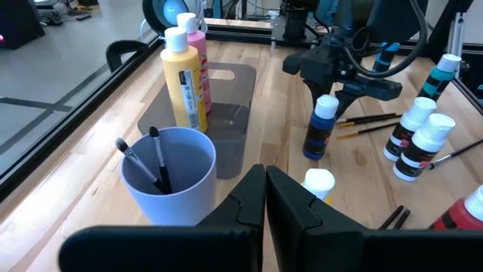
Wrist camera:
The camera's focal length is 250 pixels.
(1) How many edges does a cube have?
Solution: Twelve edges
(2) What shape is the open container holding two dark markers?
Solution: It is a round cup, wider at the top than at the bottom.
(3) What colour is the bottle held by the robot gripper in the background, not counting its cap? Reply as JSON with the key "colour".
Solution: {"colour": "dark blue"}
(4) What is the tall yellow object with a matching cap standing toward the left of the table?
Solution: It is a plastic bottle that looks like a paint bottle.
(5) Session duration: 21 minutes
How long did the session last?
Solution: The session lasted 21 minutes.
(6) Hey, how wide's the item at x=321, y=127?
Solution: around 3 centimetres
